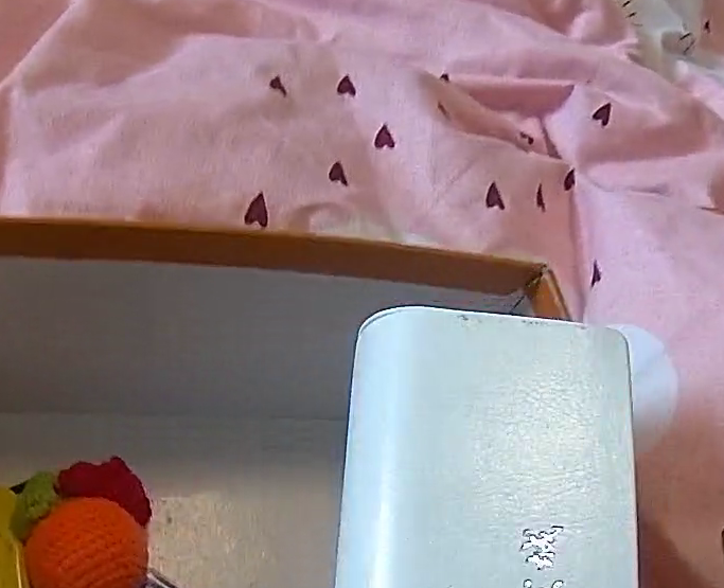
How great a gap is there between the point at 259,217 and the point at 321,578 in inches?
5.82

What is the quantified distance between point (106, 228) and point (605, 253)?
24.4 centimetres

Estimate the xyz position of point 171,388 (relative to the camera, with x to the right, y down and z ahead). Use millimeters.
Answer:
(-70, 33, 284)

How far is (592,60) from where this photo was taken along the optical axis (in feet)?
1.49

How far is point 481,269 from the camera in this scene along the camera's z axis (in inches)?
9.43

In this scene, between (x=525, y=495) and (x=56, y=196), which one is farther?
(x=56, y=196)

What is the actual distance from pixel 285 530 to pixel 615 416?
0.591 ft

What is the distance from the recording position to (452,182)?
1.216 feet

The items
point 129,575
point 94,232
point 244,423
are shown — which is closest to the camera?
point 94,232

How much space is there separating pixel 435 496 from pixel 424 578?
0.047 feet

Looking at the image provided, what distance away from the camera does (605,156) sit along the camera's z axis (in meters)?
0.44

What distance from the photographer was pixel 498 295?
0.25 meters

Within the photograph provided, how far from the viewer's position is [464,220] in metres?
0.36

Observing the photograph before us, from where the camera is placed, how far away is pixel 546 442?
135 mm

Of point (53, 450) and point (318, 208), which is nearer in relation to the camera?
point (53, 450)

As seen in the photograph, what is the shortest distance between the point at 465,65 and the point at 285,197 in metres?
0.18

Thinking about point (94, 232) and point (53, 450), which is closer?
point (94, 232)

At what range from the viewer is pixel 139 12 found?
0.41 m

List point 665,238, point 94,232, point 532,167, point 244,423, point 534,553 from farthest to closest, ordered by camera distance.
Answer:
point 532,167
point 665,238
point 244,423
point 94,232
point 534,553

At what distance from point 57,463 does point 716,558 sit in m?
0.25

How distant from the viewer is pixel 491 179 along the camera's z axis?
0.38 meters

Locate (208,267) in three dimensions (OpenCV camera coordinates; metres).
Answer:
(-0.044, -0.009, 0.227)

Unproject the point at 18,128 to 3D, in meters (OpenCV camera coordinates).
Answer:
(-0.152, -0.078, 0.322)
